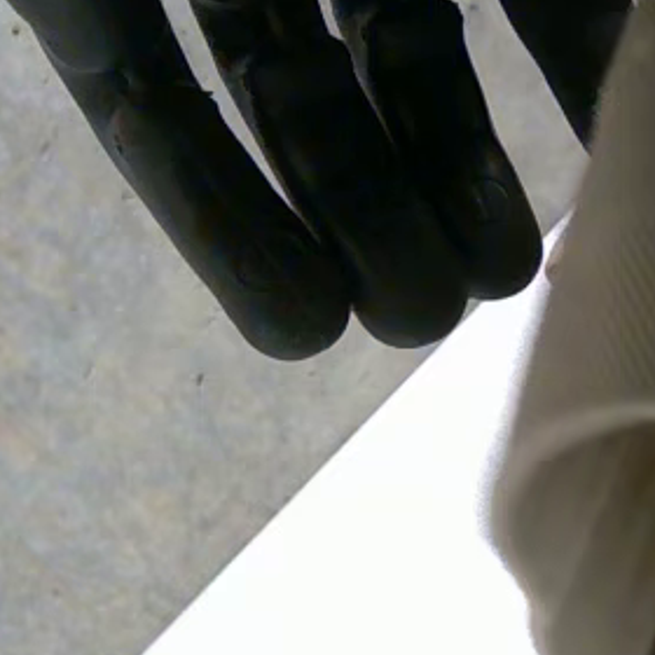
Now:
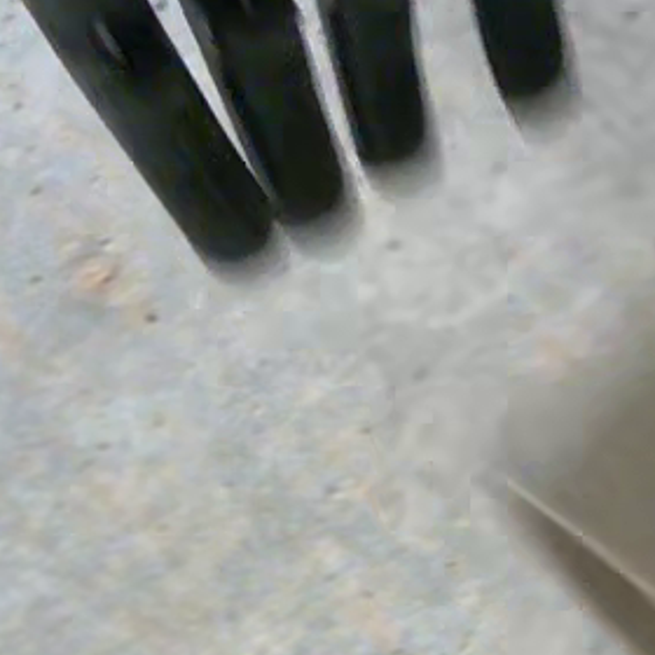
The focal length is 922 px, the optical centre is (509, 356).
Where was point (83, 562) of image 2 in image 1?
out of view
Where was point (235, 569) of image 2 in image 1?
out of view
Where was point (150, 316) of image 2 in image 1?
out of view
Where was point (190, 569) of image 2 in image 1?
out of view
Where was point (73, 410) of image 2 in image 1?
out of view
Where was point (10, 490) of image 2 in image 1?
out of view
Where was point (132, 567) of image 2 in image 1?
out of view
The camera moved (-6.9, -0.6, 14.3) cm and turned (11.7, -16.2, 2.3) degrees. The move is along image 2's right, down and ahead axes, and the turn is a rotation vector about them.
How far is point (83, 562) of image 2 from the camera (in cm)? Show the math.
Same point in image 1: out of view, so can't triangulate
Depth by eye ≈ 43.0 cm
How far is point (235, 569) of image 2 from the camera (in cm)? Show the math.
Same point in image 1: out of view, so can't triangulate
Depth by eye ≈ 44.0 cm
